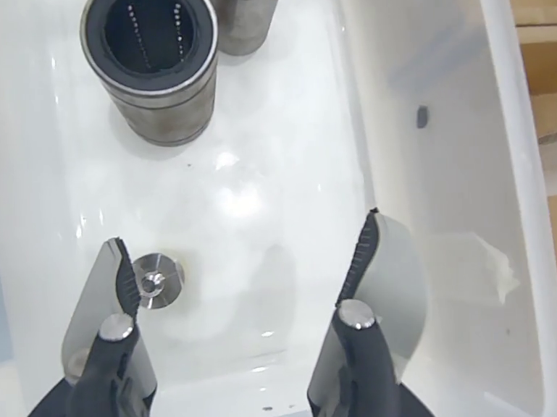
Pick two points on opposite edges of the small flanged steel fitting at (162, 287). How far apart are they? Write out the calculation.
Real size ~ 2.8 cm
Opposite edges: (155, 253), (166, 306)
Size in the image = sqrt((166 - 155)**2 + (306 - 253)**2) = 54 px
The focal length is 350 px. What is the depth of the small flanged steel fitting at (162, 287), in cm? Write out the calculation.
Distance = focal length * real size / size in the image = 350 * 2.8 / 54 = 18.1 cm
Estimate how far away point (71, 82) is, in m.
0.190
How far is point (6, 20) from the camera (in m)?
0.184
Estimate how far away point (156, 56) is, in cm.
16.4
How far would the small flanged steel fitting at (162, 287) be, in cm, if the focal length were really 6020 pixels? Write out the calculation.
Distance = focal length * real size / size in the image = 6020 * 2.8 / 54 = 312.1 cm
